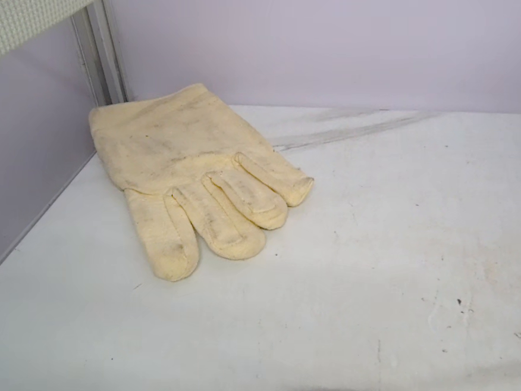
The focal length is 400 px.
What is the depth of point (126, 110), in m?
0.410
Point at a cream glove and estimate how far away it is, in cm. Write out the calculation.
Pixel: (195, 168)
Opposite edges: (128, 203), (264, 139)
Span in the image = √((264 − 128)² + (203 − 139)²) = 150 px
Physical span ≈ 12.9 cm
Depth = focal length × physical span / span in the image = 400 × 12.9 / 150 = 34.4 cm
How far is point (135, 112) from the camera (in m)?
0.413
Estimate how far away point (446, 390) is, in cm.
19.2
